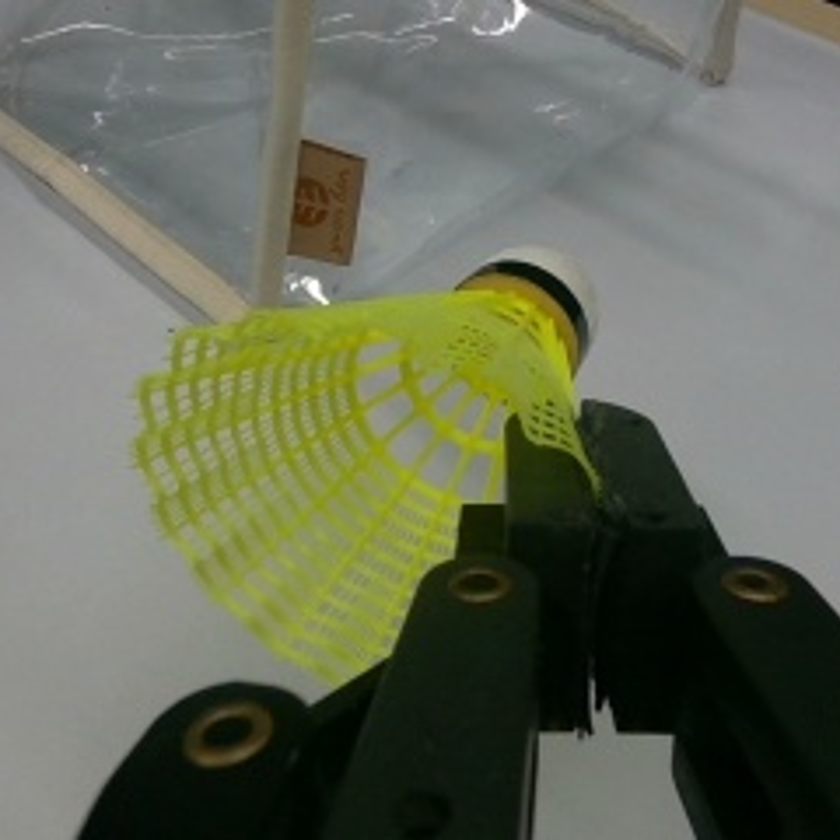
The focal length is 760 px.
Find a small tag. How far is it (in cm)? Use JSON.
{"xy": [334, 169], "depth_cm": 19.6}
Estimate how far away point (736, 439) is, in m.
0.209
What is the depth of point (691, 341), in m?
0.232
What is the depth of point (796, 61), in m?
0.355
